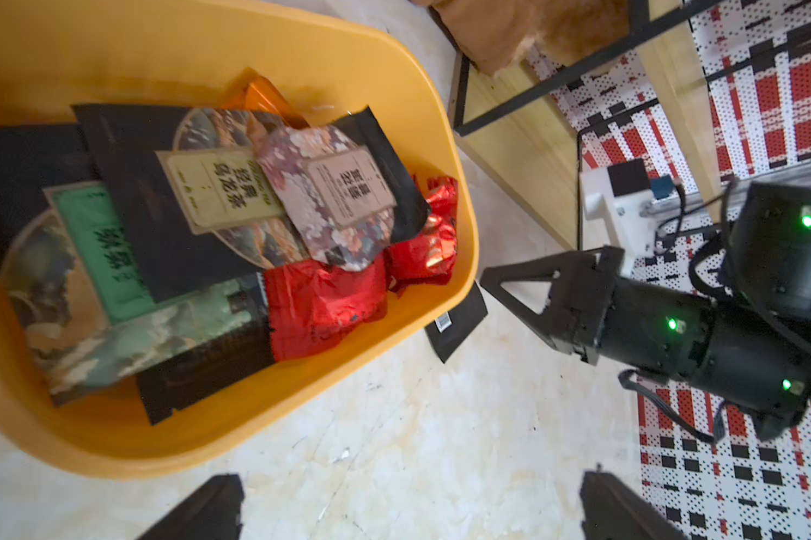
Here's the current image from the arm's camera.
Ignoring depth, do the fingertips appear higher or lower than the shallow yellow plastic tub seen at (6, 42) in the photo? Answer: In the photo, the fingertips appear lower than the shallow yellow plastic tub seen at (6, 42).
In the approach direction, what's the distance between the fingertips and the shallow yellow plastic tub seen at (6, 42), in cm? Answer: 9.2 centimeters from the fingertips.
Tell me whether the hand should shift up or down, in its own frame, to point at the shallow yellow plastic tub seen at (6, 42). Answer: Move up.
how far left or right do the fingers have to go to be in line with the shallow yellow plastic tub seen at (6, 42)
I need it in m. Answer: 0.145 meters to the left or so.
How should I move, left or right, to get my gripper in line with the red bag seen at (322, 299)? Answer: Left, judging by the image.
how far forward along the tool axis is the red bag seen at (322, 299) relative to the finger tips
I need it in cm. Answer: 10.2 centimeters along the approach axis.
